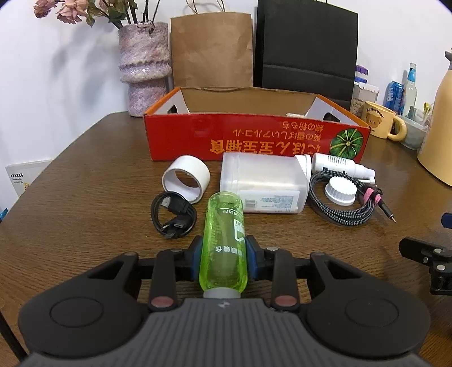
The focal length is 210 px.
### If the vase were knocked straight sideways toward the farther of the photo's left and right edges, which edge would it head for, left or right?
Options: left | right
right

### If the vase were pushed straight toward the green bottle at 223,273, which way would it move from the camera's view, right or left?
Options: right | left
right

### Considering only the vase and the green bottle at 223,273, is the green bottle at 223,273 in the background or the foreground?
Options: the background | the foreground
the foreground

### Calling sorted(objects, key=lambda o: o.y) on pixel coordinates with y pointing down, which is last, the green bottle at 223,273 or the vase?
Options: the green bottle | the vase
the green bottle

